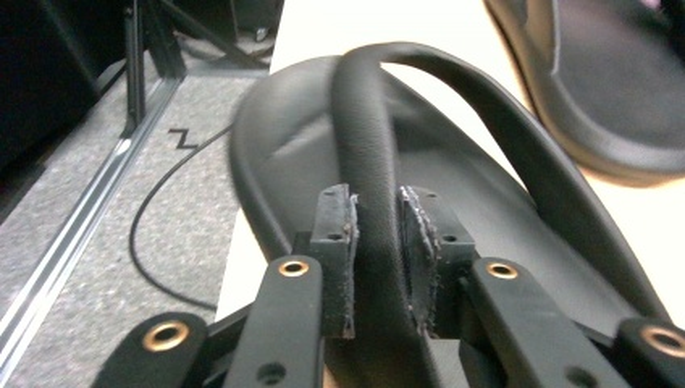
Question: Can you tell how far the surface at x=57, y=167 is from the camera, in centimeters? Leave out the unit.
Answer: 102.6

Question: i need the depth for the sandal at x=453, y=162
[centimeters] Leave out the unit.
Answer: 18.6

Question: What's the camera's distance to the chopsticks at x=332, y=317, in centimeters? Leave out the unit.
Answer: No chopsticks in view

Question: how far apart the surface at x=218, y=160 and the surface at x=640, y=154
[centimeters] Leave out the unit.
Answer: 101.7

